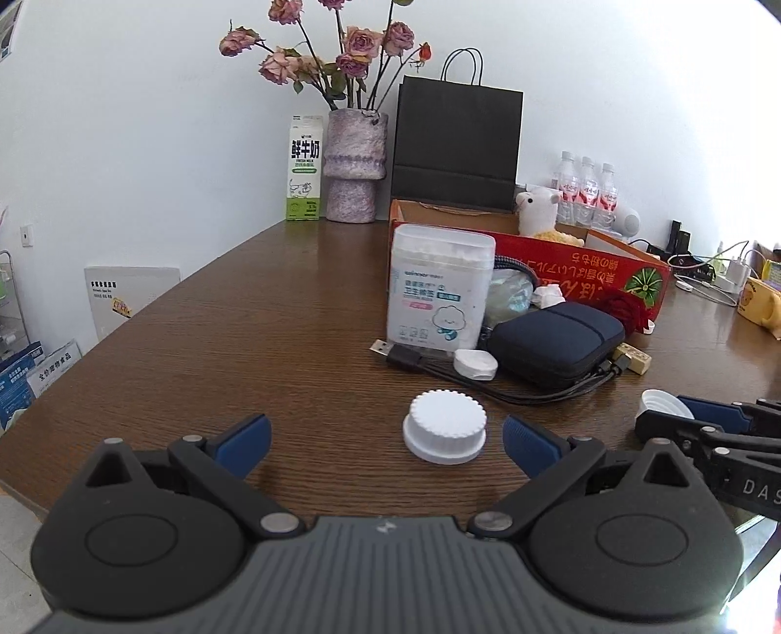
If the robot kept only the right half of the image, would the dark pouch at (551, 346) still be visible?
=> yes
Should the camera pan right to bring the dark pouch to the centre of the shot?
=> yes
